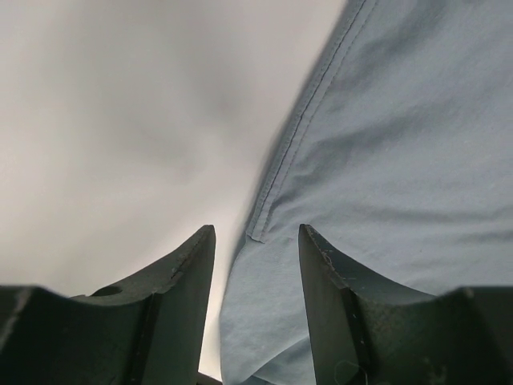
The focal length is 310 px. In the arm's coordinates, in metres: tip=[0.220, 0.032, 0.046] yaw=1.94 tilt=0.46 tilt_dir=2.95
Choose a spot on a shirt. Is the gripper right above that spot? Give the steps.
Shirt: pixel (385, 152)
Going straight down, the gripper lands at: (235, 195)
Error right in the picture ≈ 0.094 m
Error up in the picture ≈ 0.021 m
Picture right, in the arm's axes = (cos(yaw), sin(yaw)) = (cos(1.94), sin(1.94)) = (-0.361, 0.933)
Picture up, in the arm's axes = (-sin(yaw), cos(yaw)) = (-0.933, -0.361)
Move = error right * picture right + error up * picture up = 0.094 * (-0.361, 0.933) + 0.021 * (-0.933, -0.361) = (-0.054, 0.080) m
Target = tip + move = (0.220, 0.032) + (-0.054, 0.080) = (0.166, 0.112) m
Distance to move = sqrt((-0.054)^2 + 0.080^2) = 0.097 m
Lined up (within 0.02 m)? 0.097 >= 0.02, so no
